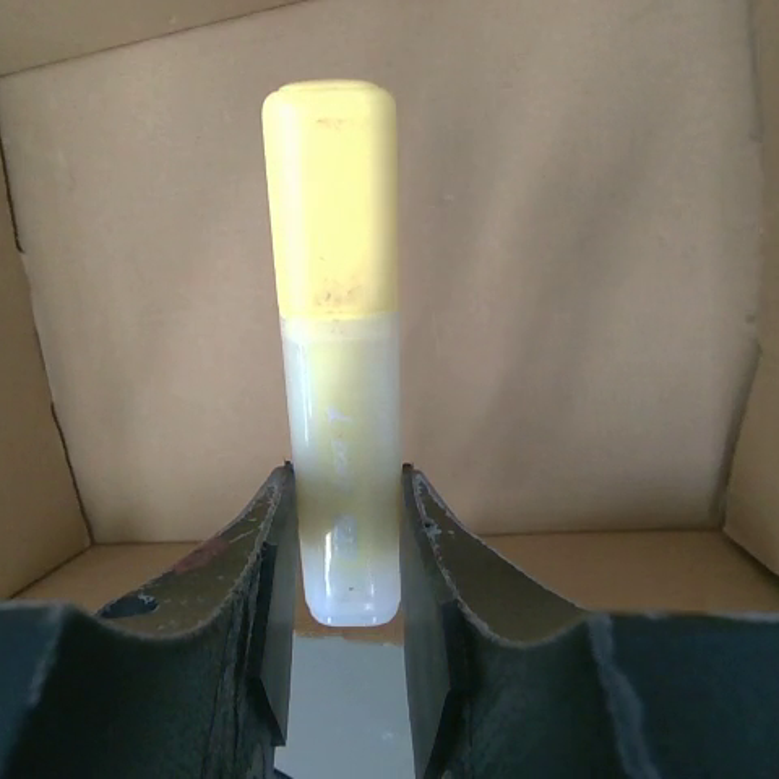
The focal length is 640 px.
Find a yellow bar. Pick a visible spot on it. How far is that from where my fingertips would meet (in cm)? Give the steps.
Where the fingertips would meet: at (353, 481), depth ~ 14.9 cm
Yellow bar: at (328, 130), depth ~ 10.6 cm
Ahead = object depth - fingertip depth = 10.6 - 14.9 = -4.3 cm
Right of the fingertips ~ -0.3 cm
Down from the fingertips ~ -6.4 cm
Total distance = sqrt(ahead**2 + right**2 + down**2) = sqrt((-4.3)**2 + (-0.3)**2 + (-6.4)**2) = 7.7 cm
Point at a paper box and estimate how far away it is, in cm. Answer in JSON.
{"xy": [646, 185], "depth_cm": 19.3}
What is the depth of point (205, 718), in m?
0.05
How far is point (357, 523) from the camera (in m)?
0.13
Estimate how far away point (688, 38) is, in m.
0.18
